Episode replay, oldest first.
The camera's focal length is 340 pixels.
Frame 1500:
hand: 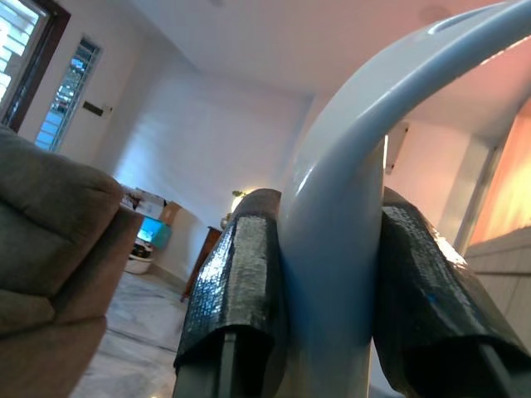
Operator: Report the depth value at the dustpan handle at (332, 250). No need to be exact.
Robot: 63 millimeters or so.
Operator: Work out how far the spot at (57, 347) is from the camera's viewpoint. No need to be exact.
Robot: I'd say 948 millimeters.
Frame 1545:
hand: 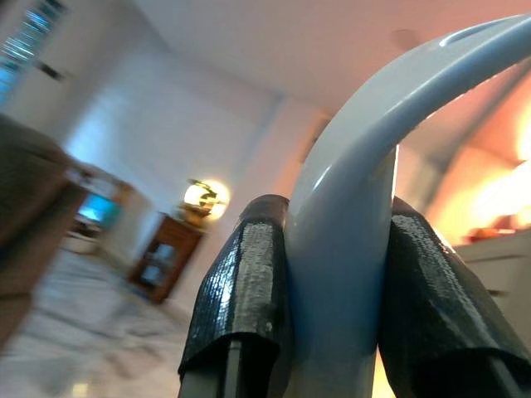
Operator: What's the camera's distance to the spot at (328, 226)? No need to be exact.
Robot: 62 millimeters or so.
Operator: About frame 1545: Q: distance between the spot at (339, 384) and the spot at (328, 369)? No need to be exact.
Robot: The distance is about 5 millimeters.
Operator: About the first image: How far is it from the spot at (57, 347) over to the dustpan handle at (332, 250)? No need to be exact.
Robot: That's roughly 1151 millimeters.
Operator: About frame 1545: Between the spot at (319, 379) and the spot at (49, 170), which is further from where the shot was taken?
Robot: the spot at (49, 170)
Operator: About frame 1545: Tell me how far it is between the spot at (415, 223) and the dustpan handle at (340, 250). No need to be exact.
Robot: Around 20 millimeters.
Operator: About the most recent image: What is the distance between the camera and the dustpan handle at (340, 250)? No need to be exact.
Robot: It's about 63 millimeters away.
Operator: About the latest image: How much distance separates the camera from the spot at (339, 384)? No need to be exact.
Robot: About 75 millimeters.
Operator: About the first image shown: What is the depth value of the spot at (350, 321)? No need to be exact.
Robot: The camera is 70 millimeters from the spot at (350, 321).
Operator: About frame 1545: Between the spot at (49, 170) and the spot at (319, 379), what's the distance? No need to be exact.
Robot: The distance is about 1057 millimeters.
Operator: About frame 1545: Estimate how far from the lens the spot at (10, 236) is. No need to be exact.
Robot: Roughly 899 millimeters from the viewpoint.
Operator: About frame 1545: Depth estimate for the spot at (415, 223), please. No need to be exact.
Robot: Roughly 72 millimeters from the viewpoint.
